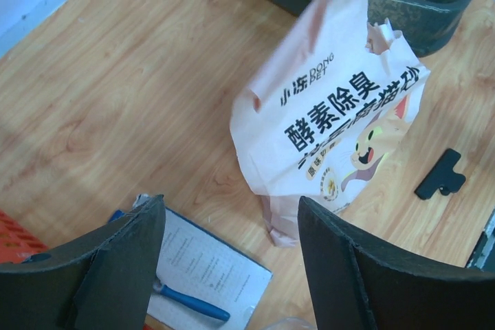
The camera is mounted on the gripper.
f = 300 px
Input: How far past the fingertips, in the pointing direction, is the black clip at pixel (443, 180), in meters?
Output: approx. 0.188 meters
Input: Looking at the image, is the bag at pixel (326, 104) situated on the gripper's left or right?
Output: right
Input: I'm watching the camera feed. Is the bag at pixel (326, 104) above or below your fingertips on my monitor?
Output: above
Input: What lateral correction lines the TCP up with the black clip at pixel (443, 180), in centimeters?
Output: 32.2 centimeters to the right
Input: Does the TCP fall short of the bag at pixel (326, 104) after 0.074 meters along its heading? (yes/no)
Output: yes
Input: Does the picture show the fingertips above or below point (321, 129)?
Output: below
